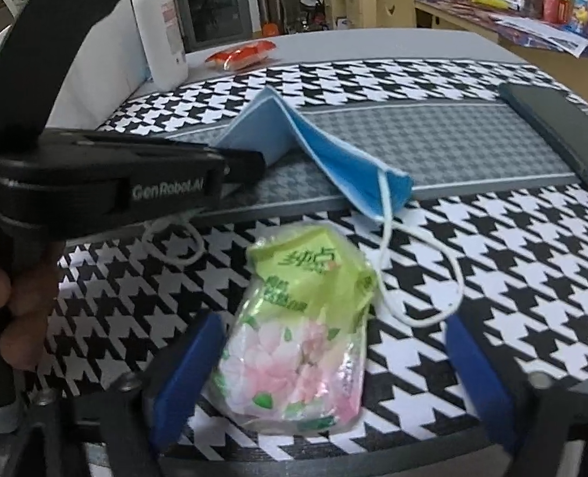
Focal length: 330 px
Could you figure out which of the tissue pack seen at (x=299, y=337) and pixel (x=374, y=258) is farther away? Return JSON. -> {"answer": "pixel (x=374, y=258)"}
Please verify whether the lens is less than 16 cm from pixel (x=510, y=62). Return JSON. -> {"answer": false}
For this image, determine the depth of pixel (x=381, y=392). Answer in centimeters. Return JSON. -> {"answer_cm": 10.5}
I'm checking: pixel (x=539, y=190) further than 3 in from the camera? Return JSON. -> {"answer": true}
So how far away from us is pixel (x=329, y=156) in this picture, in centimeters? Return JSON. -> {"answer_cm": 16.3}
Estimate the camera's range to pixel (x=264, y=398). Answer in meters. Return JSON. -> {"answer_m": 0.093}
